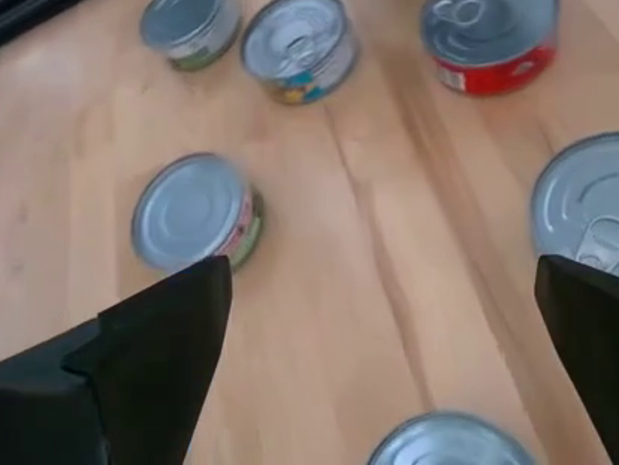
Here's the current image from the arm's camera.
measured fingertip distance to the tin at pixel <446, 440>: 13.6 cm.
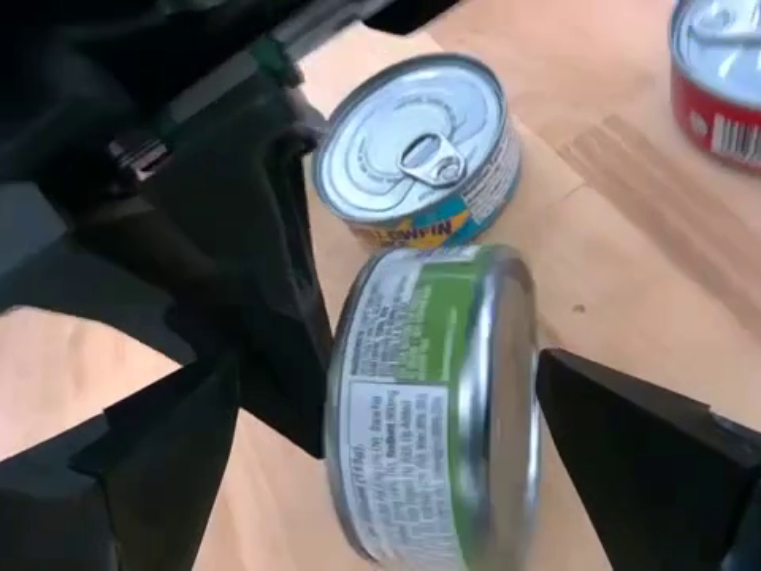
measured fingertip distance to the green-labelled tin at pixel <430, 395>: 1.2 cm.
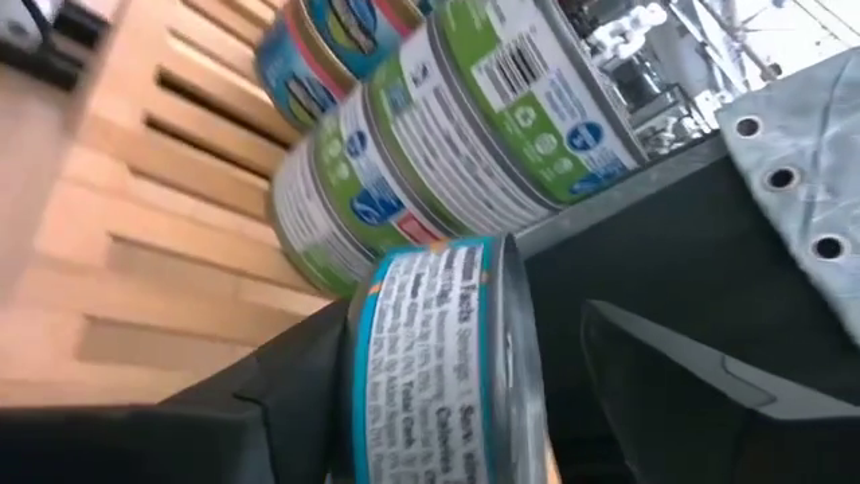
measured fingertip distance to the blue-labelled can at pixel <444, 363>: 3.0 cm.
